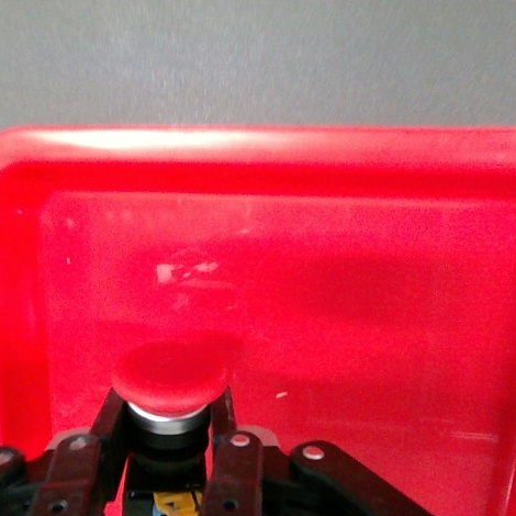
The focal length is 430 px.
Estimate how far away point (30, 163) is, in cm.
16.9
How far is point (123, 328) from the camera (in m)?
0.201
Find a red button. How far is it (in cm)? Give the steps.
Pixel: (168, 384)
Edge pixels: (112, 378), (227, 378)
Size in pixels = 227 − 112 = 115 px
Physical size ≈ 3.6 cm
Distance = focal length × physical size / size in pixels = 430 × 3.6 / 115 = 13.5 cm
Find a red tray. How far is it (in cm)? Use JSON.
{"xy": [8, 276], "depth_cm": 18.7}
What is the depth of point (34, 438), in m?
0.212
